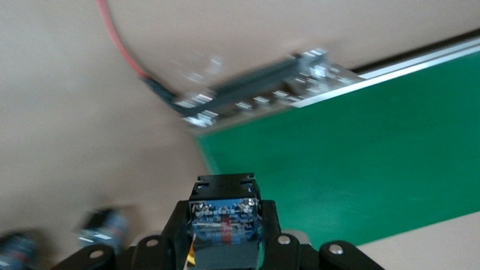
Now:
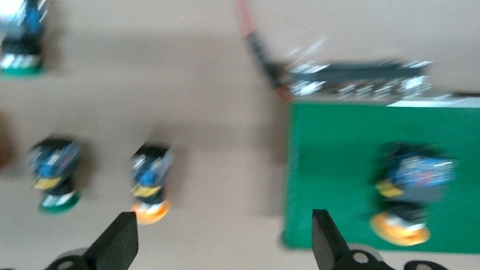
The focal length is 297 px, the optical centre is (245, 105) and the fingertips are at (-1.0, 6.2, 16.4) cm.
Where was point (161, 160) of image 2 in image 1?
[109, 223]
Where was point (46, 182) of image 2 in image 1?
out of view
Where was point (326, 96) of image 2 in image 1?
[229, 120]
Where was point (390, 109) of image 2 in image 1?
[295, 111]
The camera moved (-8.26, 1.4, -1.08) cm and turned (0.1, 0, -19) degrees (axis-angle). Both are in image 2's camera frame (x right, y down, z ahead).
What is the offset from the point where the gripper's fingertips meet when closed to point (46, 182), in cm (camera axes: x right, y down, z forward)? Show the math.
In image 1: out of view, so can't triangulate
Depth ≈ 30.5 cm
Right of the camera ≈ -20.7 cm
Down from the camera ≈ 8.0 cm
From the fingertips = (right, down, depth) − fingertips = (-20.7, 8.0, 30.5) − (-1.0, 6.2, 16.4) = (-19.7, 1.8, 14.1) cm
Would the fingertips close on that exact spot? no
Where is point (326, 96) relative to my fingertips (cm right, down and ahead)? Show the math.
In image 1: (229, 120)
Lens distortion: small
With the camera's turn undone = (229, 120) rotated by (-0.1, 0, 19) degrees = (225, 114)
Shift in x = 225 − 326 = -101 px
Pixels from centre = 225 − 245 = -20 px
Depth = (focal length × move right − pixels from centre × move ahead) ÷ shift = (297 × (-8.26) − (-20) × (-1.08)) ÷ (-101) = (-2453.22 − 21.6) ÷ (-101) = -2474.82 ÷ (-101) = 24.5 cm
Right of the camera = (x − centre x) × depth ÷ focal length = (326 − 245) × 24.5 ÷ 297 = 6.7 cm
Down from the camera = (y − centre y) × depth ÷ focal length = (96 − 105) × 24.5 ÷ 297 = -0.7 cm
From the fingertips = (right, down, depth) − fingertips = (6.7, -0.7, 24.5) − (-1.0, 6.2, 16.4) = (7.7, -6.9, 8.1) cm
Would the fingertips close on that exact spot? no
